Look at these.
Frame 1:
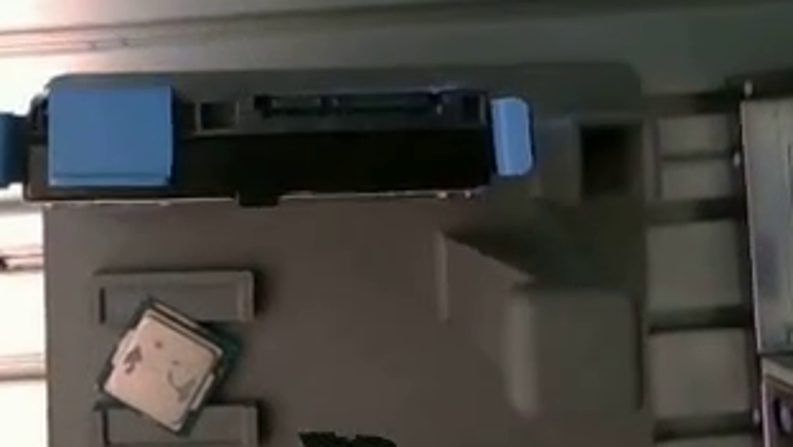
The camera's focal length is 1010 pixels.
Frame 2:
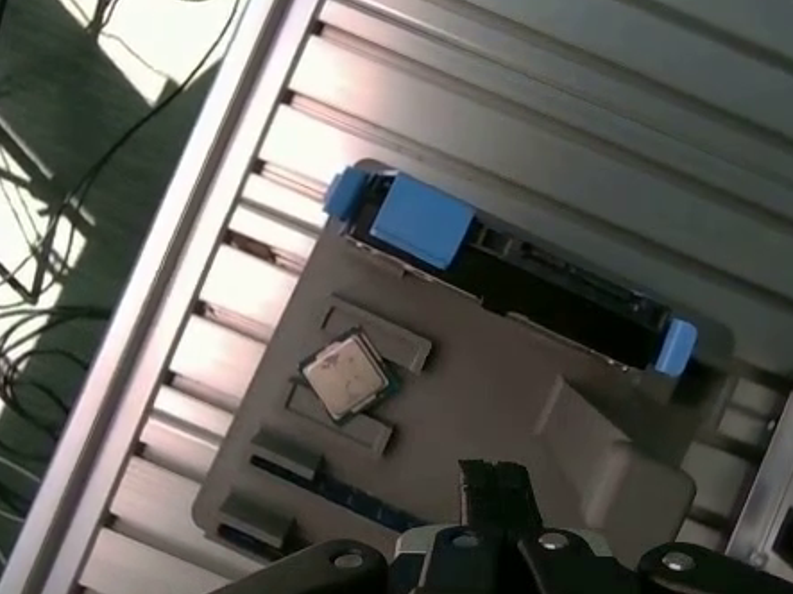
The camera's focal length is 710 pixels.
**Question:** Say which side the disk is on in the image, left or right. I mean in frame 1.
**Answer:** Left.

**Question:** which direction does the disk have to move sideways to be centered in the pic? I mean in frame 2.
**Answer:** Left.

